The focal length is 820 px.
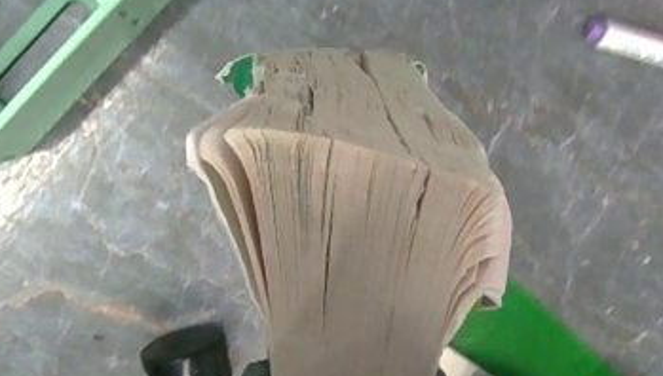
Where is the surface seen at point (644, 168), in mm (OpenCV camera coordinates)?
(163, -10, 423)

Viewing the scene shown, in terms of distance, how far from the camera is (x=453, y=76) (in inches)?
16.01

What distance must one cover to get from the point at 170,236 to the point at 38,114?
9.0 centimetres

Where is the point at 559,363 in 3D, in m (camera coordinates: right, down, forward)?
(0.122, 0.094, 0.429)

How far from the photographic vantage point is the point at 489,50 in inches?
16.05

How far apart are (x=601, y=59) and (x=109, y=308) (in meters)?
0.273

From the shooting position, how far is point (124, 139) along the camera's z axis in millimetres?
393

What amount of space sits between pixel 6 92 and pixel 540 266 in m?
0.272

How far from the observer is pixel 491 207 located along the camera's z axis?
113 mm

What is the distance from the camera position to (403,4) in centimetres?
40.1

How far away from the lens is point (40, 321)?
1.304 feet

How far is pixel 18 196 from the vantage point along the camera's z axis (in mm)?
390

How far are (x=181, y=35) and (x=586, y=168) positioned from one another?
210mm

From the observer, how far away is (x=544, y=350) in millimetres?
427

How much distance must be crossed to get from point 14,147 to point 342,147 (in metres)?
0.272

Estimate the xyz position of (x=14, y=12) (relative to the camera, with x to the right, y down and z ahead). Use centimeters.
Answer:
(-14.1, -7.7, 38.1)

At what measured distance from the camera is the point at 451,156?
0.120 m
